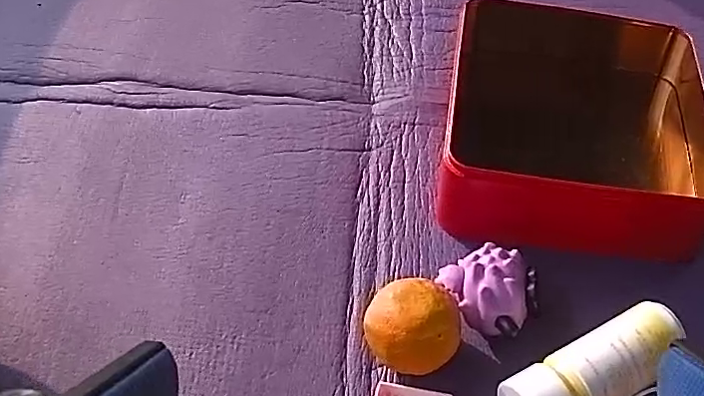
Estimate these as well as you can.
Would the purple spiky toy at <491, 293> overhang the gripper more than the open red tin box at <578, 203> does? -> no
Standing equally far from each, which of the open red tin box at <578, 203> or the purple spiky toy at <491, 293> would call for the longer focal length to fill the shot? -> the purple spiky toy
Which side of the image centre is crowded by the white bottle at <588, 373>, left or right? -> right
To centre the open red tin box at <578, 203> in the shot, which way should the camera pan, left or right? -> right
